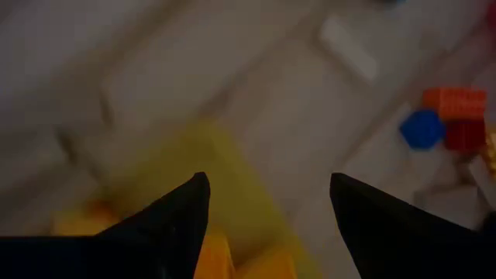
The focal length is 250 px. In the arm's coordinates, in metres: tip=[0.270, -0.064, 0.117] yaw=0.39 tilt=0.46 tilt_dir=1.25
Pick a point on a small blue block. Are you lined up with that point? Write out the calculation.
Small blue block: at (422, 129)
Spot straight below the gripper: (220, 162)
Gap right in the image ≈ 0.205 m
Gap up in the image ≈ 0.030 m
Image right, in the arm's axes = (cos(yaw), sin(yaw)) = (cos(0.39), sin(0.39)) = (0.925, 0.380)
Image up, in the arm's axes = (-sin(yaw), cos(yaw)) = (-0.380, 0.925)
Move = gap right × image right + gap up × image up = 0.205 × (0.925, 0.380) + 0.030 × (-0.380, 0.925) = (0.178, 0.106) m
Target = tip + move = (0.270, -0.064) + (0.178, 0.106) = (0.448, 0.042) m
Distance to move = √(0.178² + 0.106²) = 0.207 m
Lined up (within 0.02 m)? 0.207 ≥ 0.02, so no
